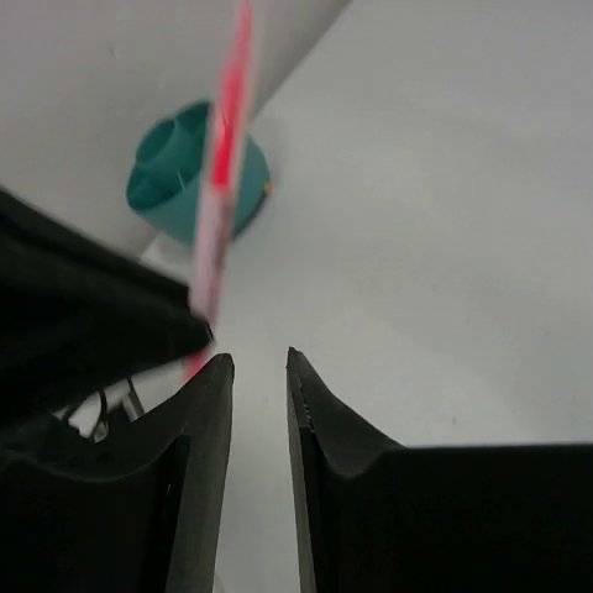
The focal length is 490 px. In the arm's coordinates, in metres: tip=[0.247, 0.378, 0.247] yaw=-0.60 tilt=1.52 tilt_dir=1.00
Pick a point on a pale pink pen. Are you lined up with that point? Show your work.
Pale pink pen: pixel (231, 108)
Where the gripper would land if lowered vertically: (478, 505)
Error right in the image ≈ 0.030 m (as if seen from straight overhead; perspective puts the point's pixel left of the landing spot)
Error up in the image ≈ 0.043 m
Image right, in the arm's axes = (cos(yaw), sin(yaw)) = (cos(-0.60), sin(-0.60)) = (0.825, -0.565)
Image up, in the arm's axes = (-sin(yaw), cos(yaw)) = (0.565, 0.825)
Move = error right × image right + error up × image up = 0.030 × (0.825, -0.565) + 0.043 × (0.565, 0.825) = (0.049, 0.019) m
New position = tip + move = (0.247, 0.378) + (0.049, 0.019) = (0.296, 0.397) m
Length of the move = √(0.049² + 0.019²) = 0.053 m
Lined up (within 0.02 m)? 0.053 ≥ 0.02, so no
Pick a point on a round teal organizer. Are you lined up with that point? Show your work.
Round teal organizer: pixel (163, 188)
Where the gripper would land if lowered vertically: (478, 505)
Error right in the image ≈ -0.222 m
Error up in the image ≈ 0.340 m
Image right, in the arm's axes = (cos(yaw), sin(yaw)) = (cos(-0.60), sin(-0.60)) = (0.825, -0.565)
Image up, in the arm's axes = (-sin(yaw), cos(yaw)) = (0.565, 0.825)
Move = error right × image right + error up × image up = -0.222 × (0.825, -0.565) + 0.340 × (0.565, 0.825) = (0.009, 0.406) m
New position = tip + move = (0.247, 0.378) + (0.009, 0.406) = (0.256, 0.784) m
Length of the move = √(0.009² + 0.406²) = 0.406 m
Lined up (within 0.02 m)? 0.406 ≥ 0.02, so no
